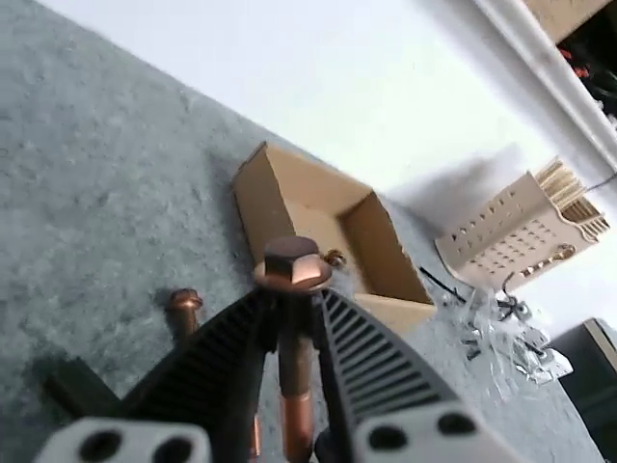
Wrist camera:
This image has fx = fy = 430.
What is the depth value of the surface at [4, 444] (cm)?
16.3
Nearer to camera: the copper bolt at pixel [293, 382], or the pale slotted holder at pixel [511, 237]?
copper bolt
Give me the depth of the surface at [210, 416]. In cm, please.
8.2
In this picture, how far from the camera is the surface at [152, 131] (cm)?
35.7
